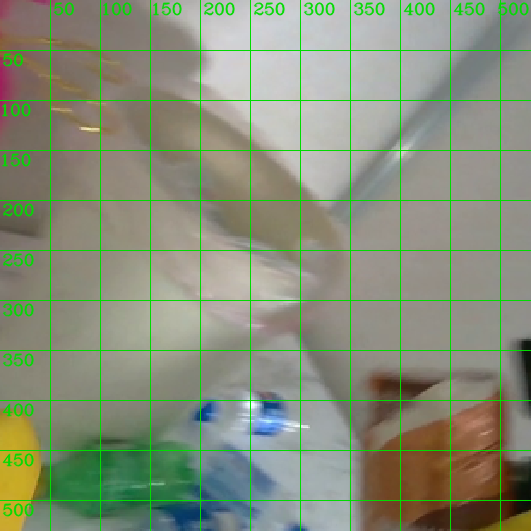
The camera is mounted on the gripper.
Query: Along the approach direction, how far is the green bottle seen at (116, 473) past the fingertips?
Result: 24.1 centimeters from the fingertips.
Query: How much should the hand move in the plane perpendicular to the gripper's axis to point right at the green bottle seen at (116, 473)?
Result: You'd go 16.2 centimeters to the left and 30.3 centimeters down.
